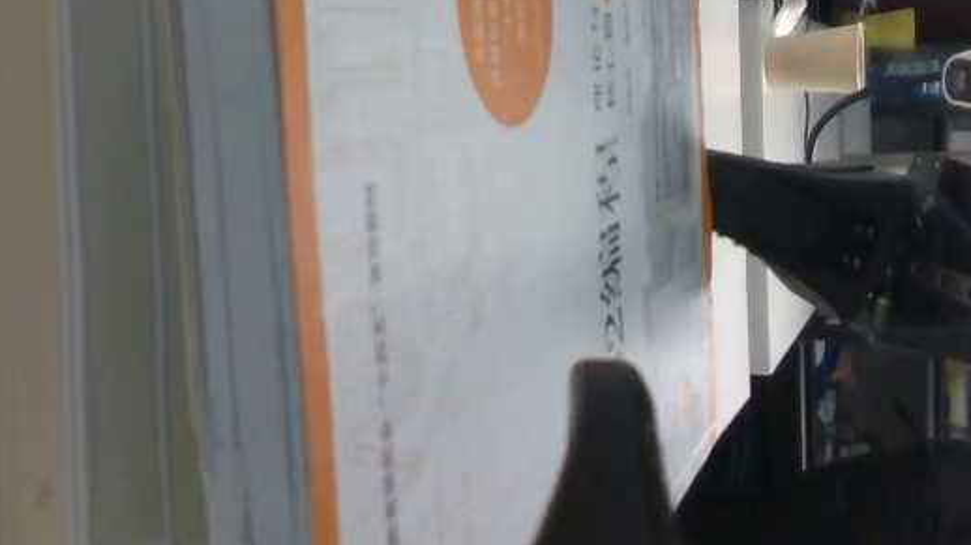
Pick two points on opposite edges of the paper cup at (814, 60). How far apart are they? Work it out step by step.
Actual size ≈ 6.4 cm
Endpoints: (814, 30), (814, 90)
Size in the image = 90 - 30 = 60 px
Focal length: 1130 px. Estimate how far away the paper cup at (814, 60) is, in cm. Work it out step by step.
Depth = focal length × actual size / size in the image = 1130 × 6.4 / 60 = 120.5 cm
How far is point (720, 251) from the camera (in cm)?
99.2
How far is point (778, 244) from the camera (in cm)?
40.3
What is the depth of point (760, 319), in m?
1.116
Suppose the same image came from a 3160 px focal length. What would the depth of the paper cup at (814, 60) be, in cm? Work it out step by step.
Depth = focal length × actual size / size in the image = 3160 × 6.4 / 60 = 337.1 cm
